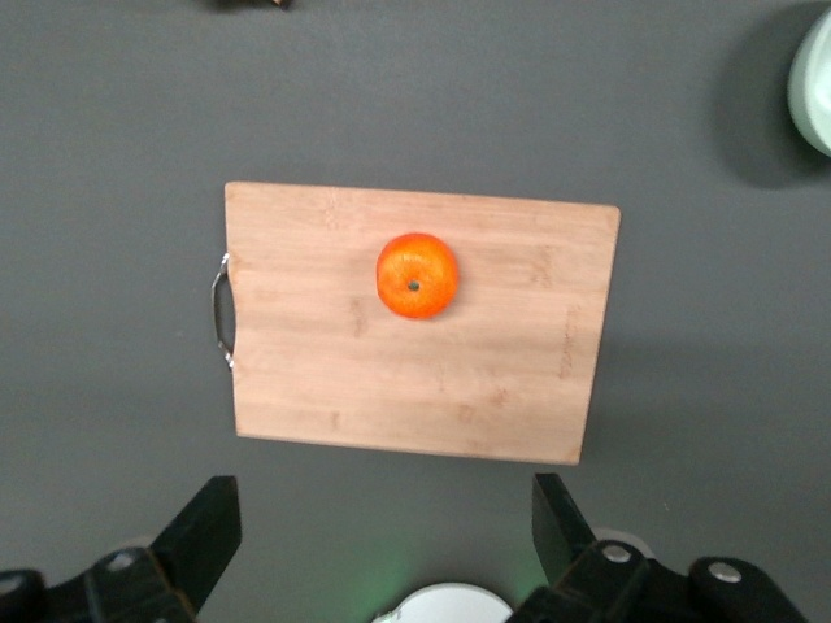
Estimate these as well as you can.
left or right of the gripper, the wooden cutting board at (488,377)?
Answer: right
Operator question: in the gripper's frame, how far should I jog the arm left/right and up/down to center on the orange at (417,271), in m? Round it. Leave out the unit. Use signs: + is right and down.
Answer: (0.01, -0.08)
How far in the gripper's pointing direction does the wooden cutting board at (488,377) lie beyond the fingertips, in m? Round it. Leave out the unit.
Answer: 0.29
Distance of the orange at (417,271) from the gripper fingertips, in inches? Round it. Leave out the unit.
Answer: 9
